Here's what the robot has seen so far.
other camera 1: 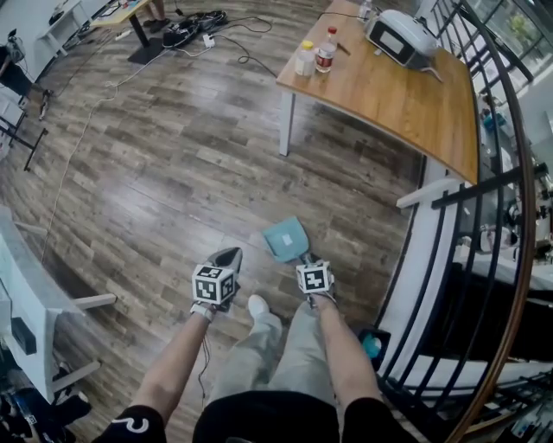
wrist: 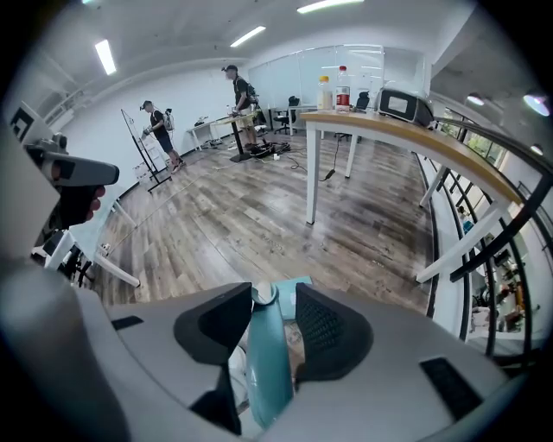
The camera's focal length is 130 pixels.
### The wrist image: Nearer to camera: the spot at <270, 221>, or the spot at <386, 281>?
That would be the spot at <386, 281>.

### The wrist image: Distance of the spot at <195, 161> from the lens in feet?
9.4 feet or so.

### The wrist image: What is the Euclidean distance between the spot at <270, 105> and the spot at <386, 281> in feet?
My estimate is 17.8 feet.

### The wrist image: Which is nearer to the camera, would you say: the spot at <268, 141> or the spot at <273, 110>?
The nearer one is the spot at <268, 141>.

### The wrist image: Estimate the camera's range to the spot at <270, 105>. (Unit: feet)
Somewhere near 12.2 feet.

